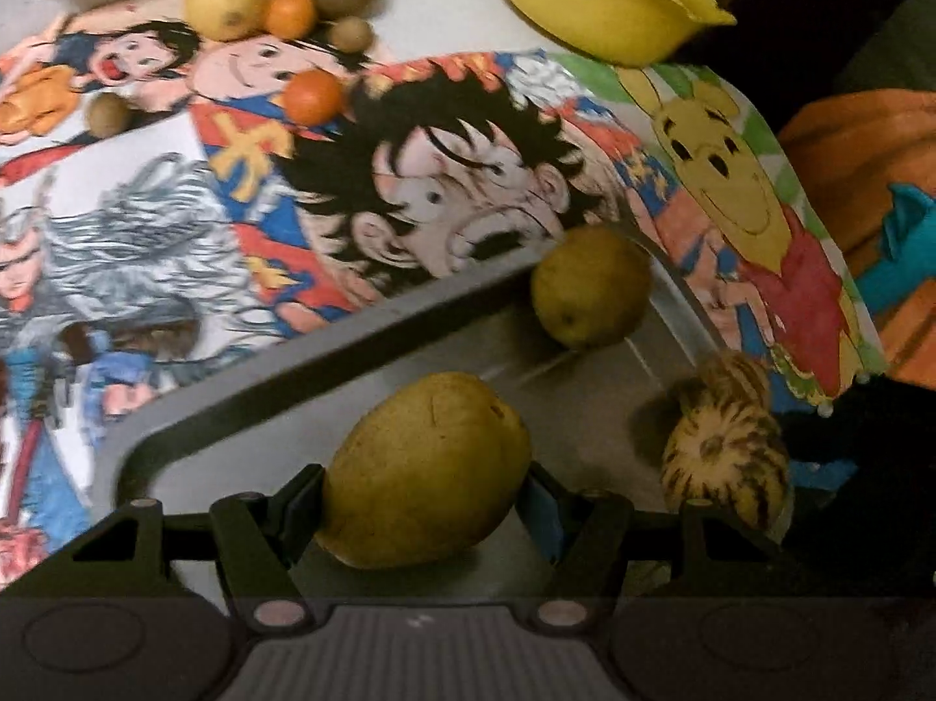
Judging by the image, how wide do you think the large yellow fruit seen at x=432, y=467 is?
It measures about 2.6 inches.
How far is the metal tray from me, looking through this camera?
7.1 inches.
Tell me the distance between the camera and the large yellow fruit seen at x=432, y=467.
About 4.9 inches.
